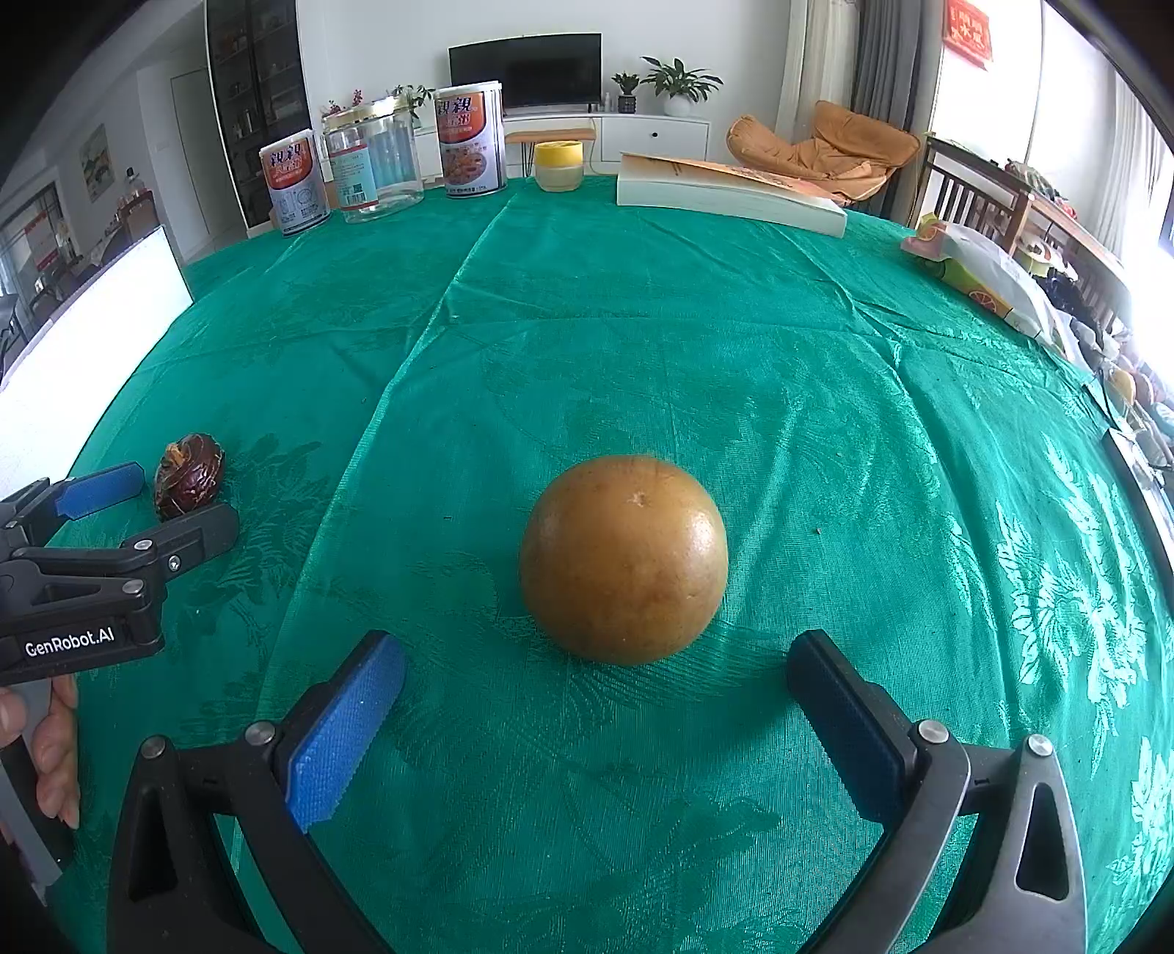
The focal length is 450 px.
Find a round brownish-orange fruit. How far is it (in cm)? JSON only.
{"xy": [625, 561], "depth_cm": 8.4}
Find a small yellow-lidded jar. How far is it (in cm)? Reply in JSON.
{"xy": [556, 160], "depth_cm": 32.3}
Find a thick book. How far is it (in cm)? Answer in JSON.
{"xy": [650, 180], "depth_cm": 30.0}
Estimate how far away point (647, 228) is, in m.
0.283
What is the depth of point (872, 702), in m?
0.070
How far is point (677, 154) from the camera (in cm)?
196.4
